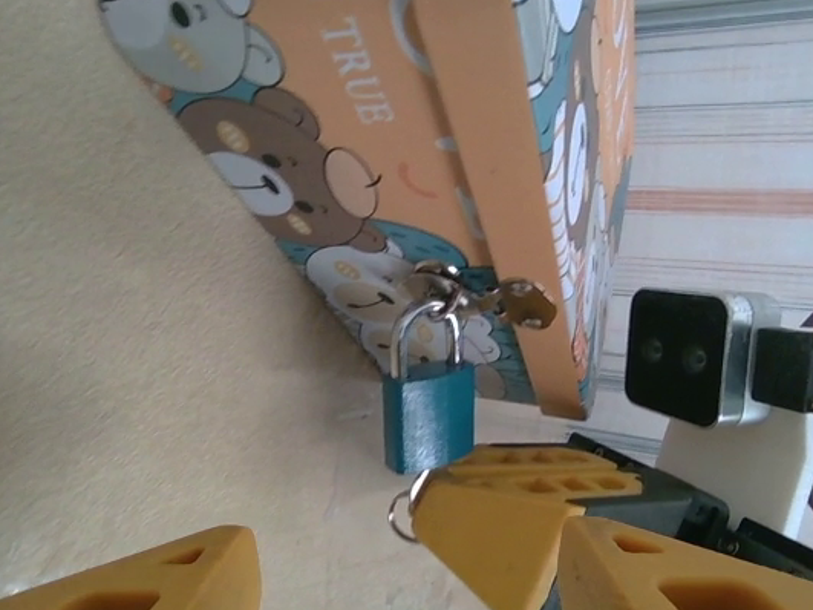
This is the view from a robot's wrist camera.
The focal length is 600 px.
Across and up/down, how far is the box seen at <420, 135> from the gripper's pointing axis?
0.3 centimeters right, then 5.7 centimeters up.
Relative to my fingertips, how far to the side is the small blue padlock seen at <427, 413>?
0.6 centimeters right.
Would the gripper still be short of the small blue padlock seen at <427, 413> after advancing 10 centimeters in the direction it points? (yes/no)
No.
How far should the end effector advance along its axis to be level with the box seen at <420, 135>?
Around 3.9 centimeters.
